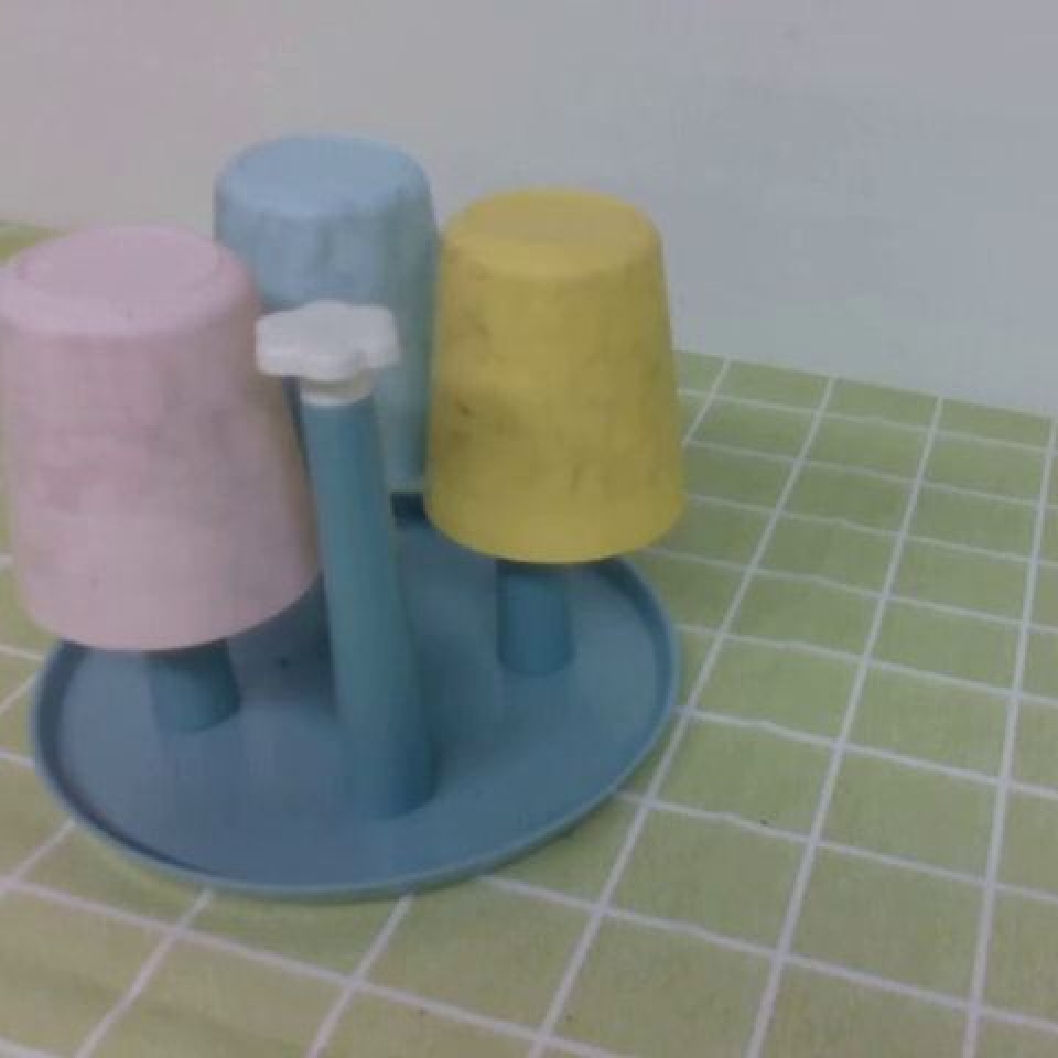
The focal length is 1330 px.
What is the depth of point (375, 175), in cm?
37.9
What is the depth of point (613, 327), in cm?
36.4
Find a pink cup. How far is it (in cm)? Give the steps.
Pixel: (159, 490)
Edge pixels: (131, 231), (174, 647)
Span in pixels = √((174 − 131)² + (647 − 231)²) = 418 px
Actual span ≈ 10.8 cm
Depth = focal length × actual span ÷ span in pixels = 1330 × 10.8 ÷ 418 = 34.4 cm
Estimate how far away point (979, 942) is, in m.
0.37
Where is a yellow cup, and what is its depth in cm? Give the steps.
Pixel: (556, 463)
Edge pixels: (555, 190), (555, 563)
Span in pixels = 563 − 190 = 373 px
Actual span ≈ 10.6 cm
Depth = focal length × actual span ÷ span in pixels = 1330 × 10.6 ÷ 373 = 37.8 cm
